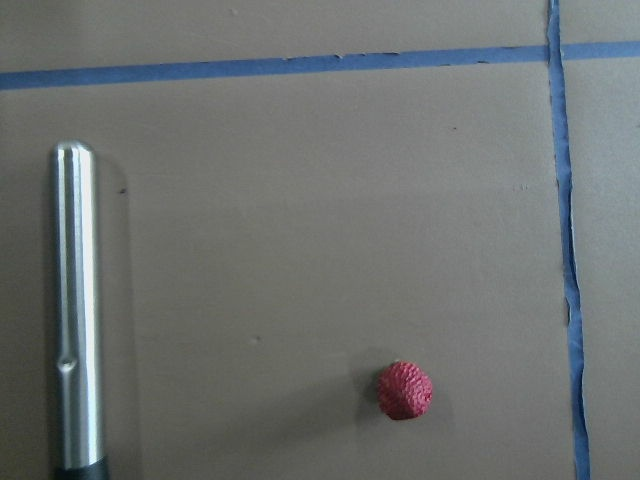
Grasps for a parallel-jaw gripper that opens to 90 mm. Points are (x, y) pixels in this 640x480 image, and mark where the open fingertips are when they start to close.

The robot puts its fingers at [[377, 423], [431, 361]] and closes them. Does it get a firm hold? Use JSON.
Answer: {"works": true}

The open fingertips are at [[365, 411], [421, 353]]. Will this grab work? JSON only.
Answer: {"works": true}

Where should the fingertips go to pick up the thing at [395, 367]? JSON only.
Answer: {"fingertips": [[362, 415], [433, 356]]}

